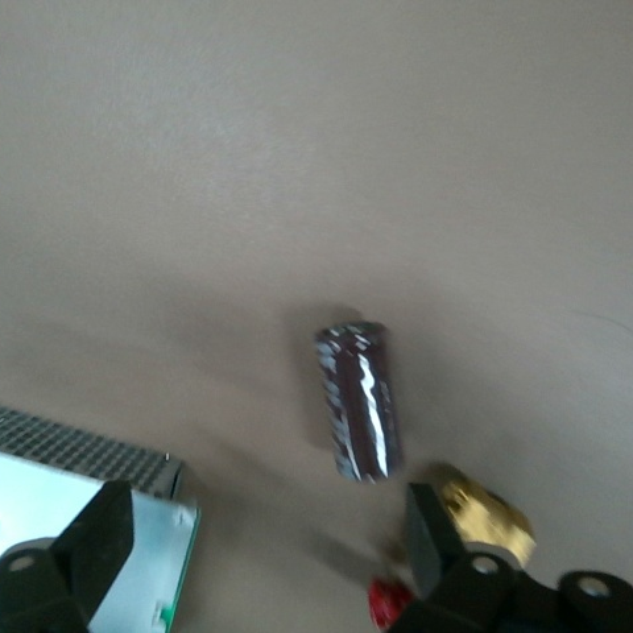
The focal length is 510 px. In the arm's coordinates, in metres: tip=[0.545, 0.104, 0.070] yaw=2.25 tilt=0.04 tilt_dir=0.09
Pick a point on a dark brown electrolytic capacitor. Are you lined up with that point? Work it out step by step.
Dark brown electrolytic capacitor: at (351, 348)
Where the gripper would land: (281, 437)
Error right in the image: about 0.031 m
Error up in the image: about 0.046 m
Image right, in the arm's axes = (cos(yaw), sin(yaw)) = (cos(2.25), sin(2.25)) = (-0.628, 0.778)
Image up, in the arm's axes = (-sin(yaw), cos(yaw)) = (-0.778, -0.628)
Move = error right * image right + error up * image up = 0.031 * (-0.628, 0.778) + 0.046 * (-0.778, -0.628) = (-0.055, -0.005) m
Target = tip + move = (0.545, 0.104) + (-0.055, -0.005) = (0.490, 0.099) m
Length of the move = sqrt((-0.055)^2 + (-0.005)^2) = 0.055 m
Lined up (within 0.02 m)? 0.055 >= 0.02, so no
